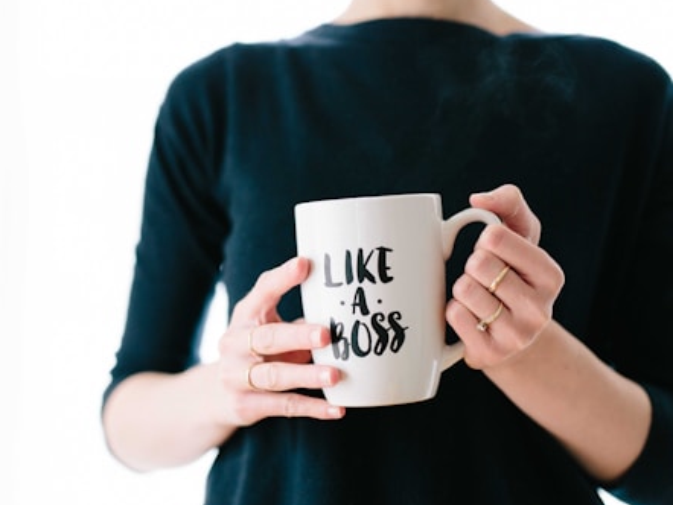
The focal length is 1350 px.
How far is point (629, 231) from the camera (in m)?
0.954
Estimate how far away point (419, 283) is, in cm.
76.8
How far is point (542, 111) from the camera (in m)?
0.960
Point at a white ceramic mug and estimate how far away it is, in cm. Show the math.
Position in the image: (381, 292)
Edge pixels: (375, 196), (387, 403)
Span in the image = √((387 - 375)² + (403 - 196)²) = 207 px
Real span ≈ 11.8 cm
Depth = focal length × real span / span in the image = 1350 × 11.8 / 207 = 77.0 cm
